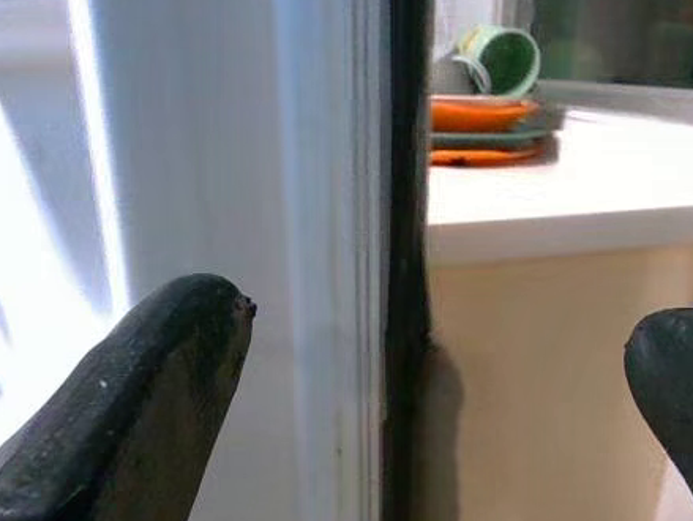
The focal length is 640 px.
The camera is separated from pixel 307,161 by 0.219 metres.
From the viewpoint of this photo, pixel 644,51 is 0.866 metres away.
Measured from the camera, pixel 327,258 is 0.230 metres away.
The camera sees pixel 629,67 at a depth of 0.868 metres.
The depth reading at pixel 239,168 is 0.211 metres.
